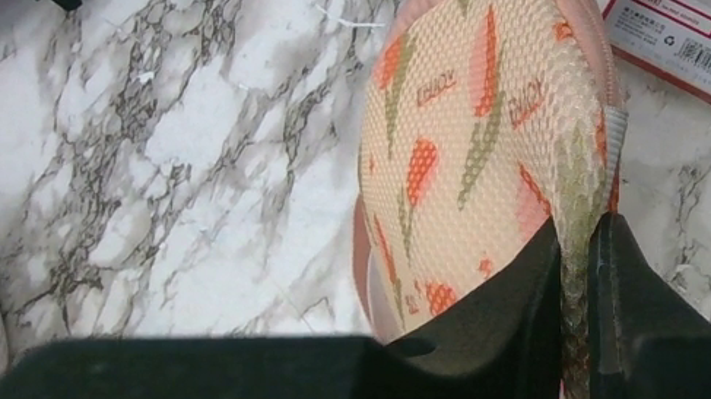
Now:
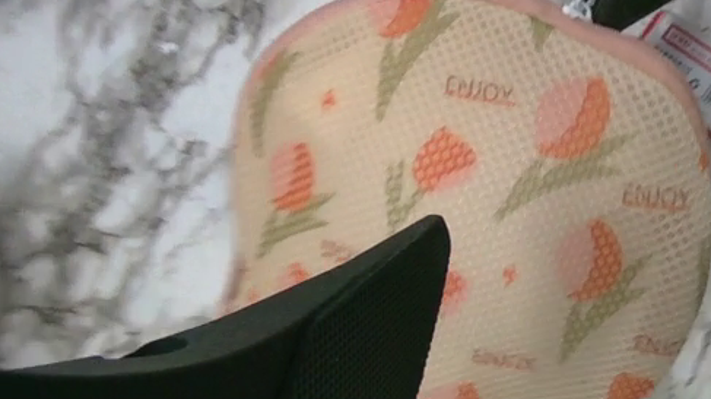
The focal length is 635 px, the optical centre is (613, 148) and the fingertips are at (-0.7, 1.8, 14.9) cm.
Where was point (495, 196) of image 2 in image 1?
[455, 181]
